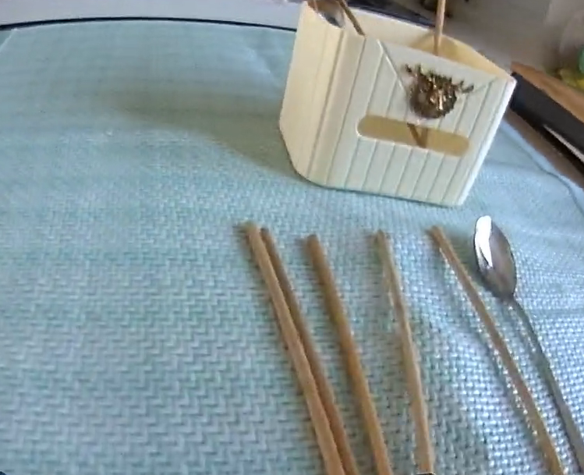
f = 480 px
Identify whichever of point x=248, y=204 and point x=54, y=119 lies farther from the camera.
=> point x=54, y=119
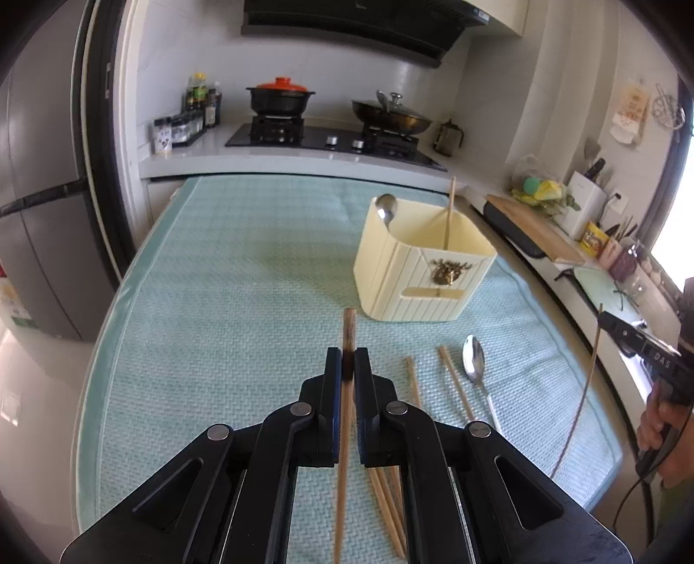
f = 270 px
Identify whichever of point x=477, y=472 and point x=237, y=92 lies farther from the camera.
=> point x=237, y=92
